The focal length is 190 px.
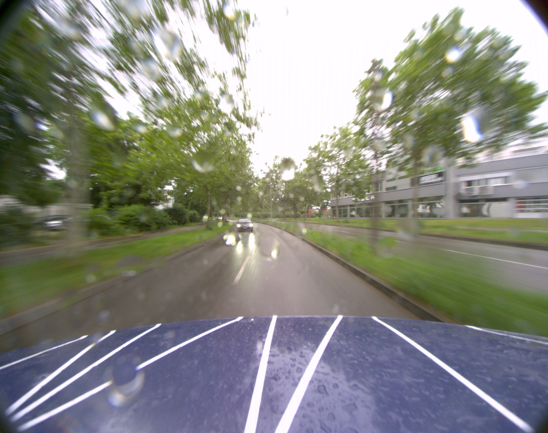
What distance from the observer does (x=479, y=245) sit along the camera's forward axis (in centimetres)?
916

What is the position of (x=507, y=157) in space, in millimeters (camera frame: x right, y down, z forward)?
(34320, -8593, 28347)

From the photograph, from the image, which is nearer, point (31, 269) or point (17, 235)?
point (31, 269)

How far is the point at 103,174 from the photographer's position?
10559 millimetres

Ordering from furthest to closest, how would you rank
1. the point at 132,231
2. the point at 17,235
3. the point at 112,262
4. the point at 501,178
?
the point at 501,178 > the point at 132,231 > the point at 17,235 > the point at 112,262

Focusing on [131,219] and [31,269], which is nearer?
[31,269]

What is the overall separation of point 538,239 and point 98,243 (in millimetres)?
22899

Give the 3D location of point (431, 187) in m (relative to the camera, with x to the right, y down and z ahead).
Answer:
(20.80, -3.86, 25.44)

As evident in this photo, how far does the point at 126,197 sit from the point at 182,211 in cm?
781

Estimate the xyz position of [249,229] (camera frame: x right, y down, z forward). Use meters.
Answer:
(-2.80, 1.49, 21.59)

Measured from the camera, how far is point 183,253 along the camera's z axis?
8.89 metres

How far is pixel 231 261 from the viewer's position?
764 centimetres

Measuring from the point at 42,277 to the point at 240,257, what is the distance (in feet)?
18.6

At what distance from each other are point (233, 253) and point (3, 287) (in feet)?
21.2

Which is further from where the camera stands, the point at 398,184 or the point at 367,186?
the point at 398,184

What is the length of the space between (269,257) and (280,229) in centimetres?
1631

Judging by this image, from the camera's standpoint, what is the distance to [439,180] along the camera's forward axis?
24.7 meters

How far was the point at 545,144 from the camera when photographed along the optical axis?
26048 mm

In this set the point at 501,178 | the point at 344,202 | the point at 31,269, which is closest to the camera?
the point at 31,269

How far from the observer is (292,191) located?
4349 cm

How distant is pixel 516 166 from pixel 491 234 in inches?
1053

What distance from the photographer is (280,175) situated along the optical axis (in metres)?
59.2

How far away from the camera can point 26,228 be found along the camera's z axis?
10.2 m
